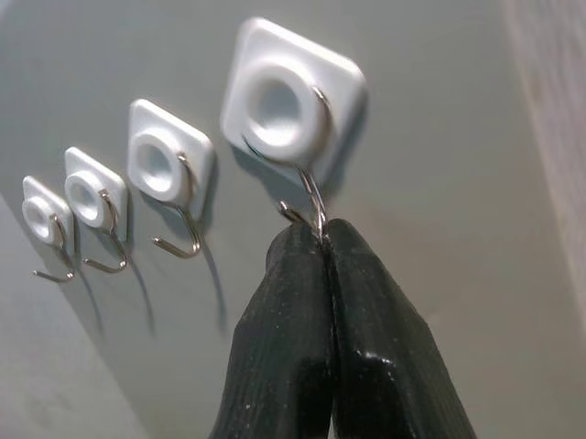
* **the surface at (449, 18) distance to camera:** 8 cm
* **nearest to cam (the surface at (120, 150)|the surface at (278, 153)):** The surface at (278, 153)
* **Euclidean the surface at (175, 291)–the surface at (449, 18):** 16 cm
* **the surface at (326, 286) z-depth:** 7 cm
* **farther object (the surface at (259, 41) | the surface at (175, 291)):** The surface at (175, 291)
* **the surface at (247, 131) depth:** 11 cm
